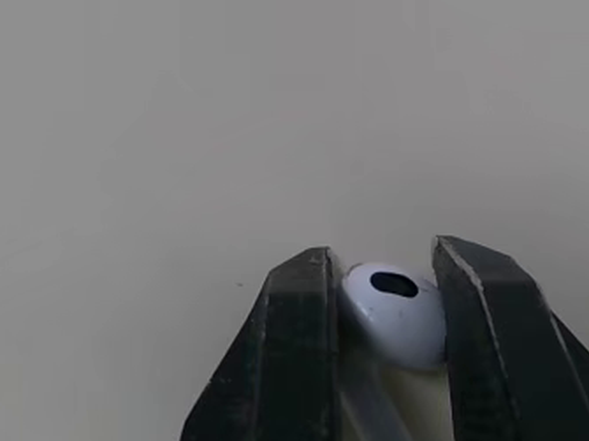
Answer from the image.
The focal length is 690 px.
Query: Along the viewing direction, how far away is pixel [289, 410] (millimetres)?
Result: 66 millimetres
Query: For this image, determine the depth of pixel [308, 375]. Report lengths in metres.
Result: 0.069 metres
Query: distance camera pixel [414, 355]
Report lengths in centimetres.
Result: 8.9 centimetres
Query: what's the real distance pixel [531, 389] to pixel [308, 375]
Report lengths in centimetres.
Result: 2.2 centimetres
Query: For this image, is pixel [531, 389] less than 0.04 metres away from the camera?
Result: no
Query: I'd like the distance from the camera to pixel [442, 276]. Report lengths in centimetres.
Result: 8.9 centimetres
